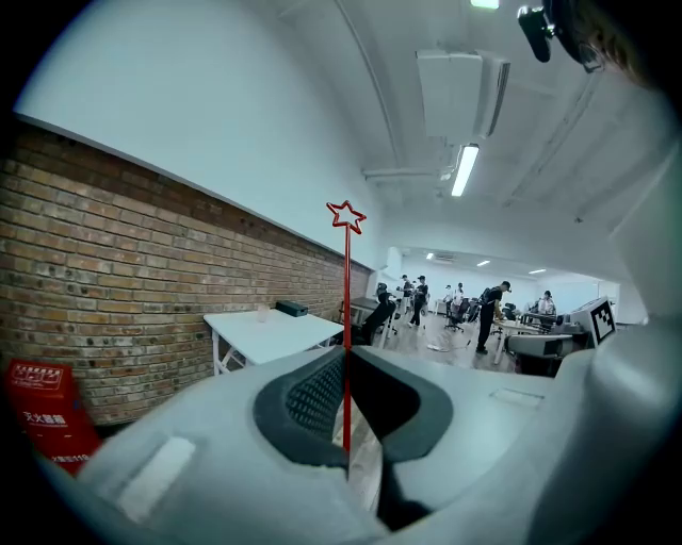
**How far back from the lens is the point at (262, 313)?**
3.1ft

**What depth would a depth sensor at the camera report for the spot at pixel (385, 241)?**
11.5ft

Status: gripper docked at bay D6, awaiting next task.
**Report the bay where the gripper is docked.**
Bay D6

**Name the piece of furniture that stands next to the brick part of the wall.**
A white table stands next to the brick part of the wall.

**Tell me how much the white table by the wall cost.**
I can't tell what the table cost from a photo.

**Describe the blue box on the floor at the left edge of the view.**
The box at the left edge is actually red, with white writing on it.

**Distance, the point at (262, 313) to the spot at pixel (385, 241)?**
10.2ft

